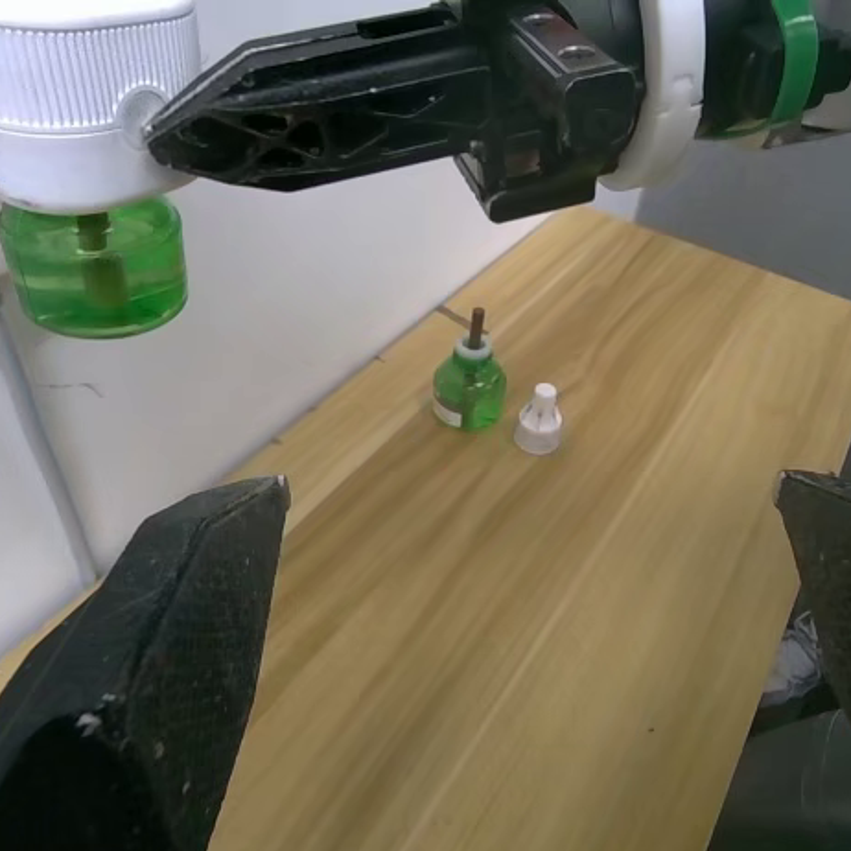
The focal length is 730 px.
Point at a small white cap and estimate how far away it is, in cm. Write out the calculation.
Location: (540, 422)
Edge pixels: (536, 454), (544, 383)
Span in the image = √((544 - 536)² + (454 - 383)²) = 71 px
Actual span ≈ 4.3 cm
Depth = focal length · actual span / span in the image = 730 · 4.3 / 71 = 44.2 cm
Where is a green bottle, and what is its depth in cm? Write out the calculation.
Location: (470, 378)
Edge pixels: (469, 325), (469, 430)
Span in the image = 430 - 325 = 105 px
Actual span ≈ 6.4 cm
Depth = focal length · actual span / span in the image = 730 · 6.4 / 105 = 44.5 cm
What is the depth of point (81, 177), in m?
0.15
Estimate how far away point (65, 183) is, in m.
0.15
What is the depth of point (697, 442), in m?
0.45
